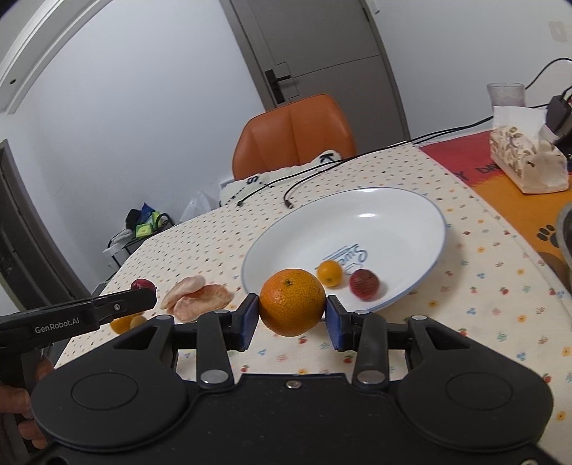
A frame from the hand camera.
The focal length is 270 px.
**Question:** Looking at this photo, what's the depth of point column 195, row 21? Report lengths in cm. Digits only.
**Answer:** 126.1

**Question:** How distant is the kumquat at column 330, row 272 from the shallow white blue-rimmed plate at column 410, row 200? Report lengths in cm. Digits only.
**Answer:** 12.5

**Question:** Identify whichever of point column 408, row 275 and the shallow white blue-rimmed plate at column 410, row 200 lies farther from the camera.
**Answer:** shallow white blue-rimmed plate at column 410, row 200

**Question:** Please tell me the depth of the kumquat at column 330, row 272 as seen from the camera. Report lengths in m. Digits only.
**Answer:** 0.242

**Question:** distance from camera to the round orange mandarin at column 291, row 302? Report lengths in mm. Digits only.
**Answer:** 130

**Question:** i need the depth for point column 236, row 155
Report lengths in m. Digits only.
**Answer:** 0.968

